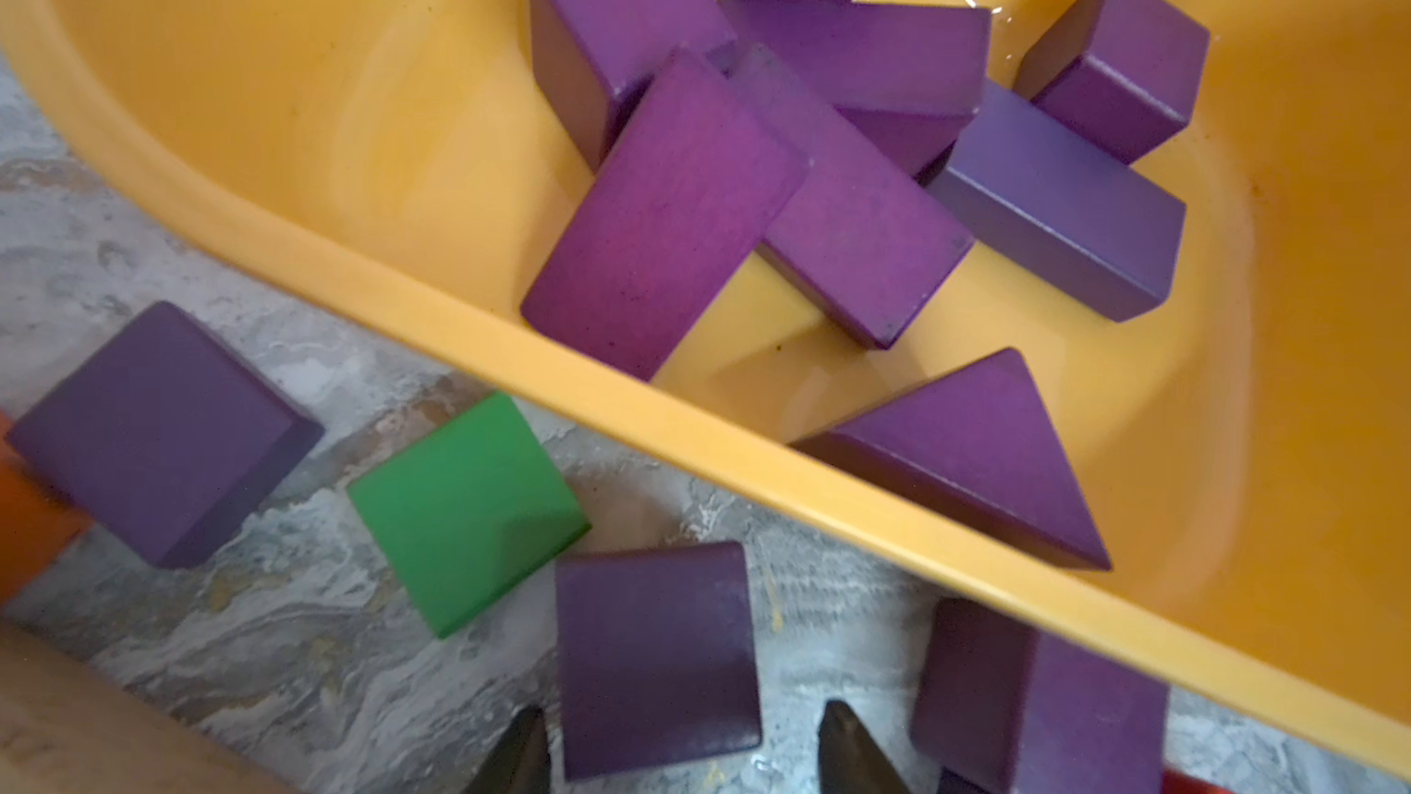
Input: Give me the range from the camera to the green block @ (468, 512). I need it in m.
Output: approximately 0.106 m
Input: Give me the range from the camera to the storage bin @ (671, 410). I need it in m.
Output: approximately 0.064 m
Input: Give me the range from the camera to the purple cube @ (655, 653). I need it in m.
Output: approximately 0.094 m
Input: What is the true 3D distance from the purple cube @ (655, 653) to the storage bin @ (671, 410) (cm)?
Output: approximately 4.7 cm
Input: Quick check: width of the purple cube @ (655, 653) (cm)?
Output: approximately 3.0 cm
